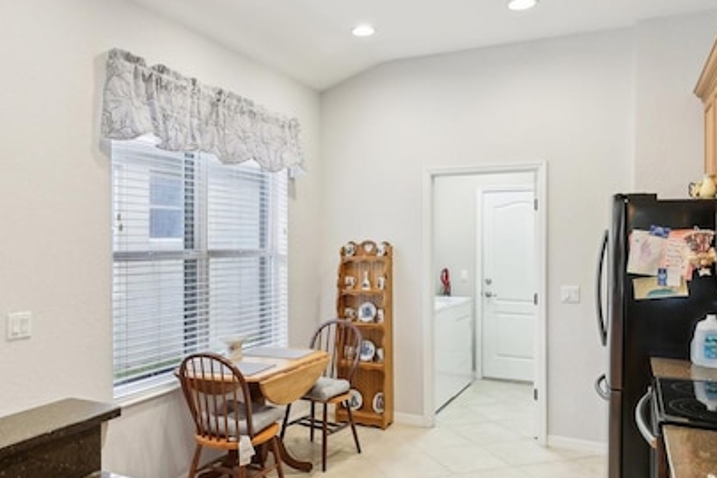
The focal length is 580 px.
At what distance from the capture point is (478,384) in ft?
19.8

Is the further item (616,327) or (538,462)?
(538,462)

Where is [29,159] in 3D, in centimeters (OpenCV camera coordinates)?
(-142, -34, 239)

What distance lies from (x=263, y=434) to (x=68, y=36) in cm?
223

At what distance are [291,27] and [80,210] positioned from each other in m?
1.78

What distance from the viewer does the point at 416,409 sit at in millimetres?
4652

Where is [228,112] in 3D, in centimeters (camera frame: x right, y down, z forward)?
(-84, -81, 366)

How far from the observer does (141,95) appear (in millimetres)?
2905

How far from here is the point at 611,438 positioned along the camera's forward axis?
9.73 ft

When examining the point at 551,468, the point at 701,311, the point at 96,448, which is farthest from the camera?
the point at 551,468

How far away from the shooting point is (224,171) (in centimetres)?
385

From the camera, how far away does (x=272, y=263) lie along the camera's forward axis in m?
4.39

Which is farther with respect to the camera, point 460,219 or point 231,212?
point 460,219

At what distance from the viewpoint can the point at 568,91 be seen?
4162mm

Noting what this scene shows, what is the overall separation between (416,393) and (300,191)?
5.99 feet

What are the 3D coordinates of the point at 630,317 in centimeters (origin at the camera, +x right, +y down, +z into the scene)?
(129, 37, 292)

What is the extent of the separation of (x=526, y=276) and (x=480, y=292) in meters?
0.49

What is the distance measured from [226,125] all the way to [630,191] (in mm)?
2666

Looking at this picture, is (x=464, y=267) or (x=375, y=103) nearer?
(x=375, y=103)

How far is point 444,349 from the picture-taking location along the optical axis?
5112 millimetres

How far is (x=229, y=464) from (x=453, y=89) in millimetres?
3055

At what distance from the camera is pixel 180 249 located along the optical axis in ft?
11.3

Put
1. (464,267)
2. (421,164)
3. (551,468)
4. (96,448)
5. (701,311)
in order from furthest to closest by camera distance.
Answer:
(464,267) > (421,164) > (551,468) > (701,311) > (96,448)
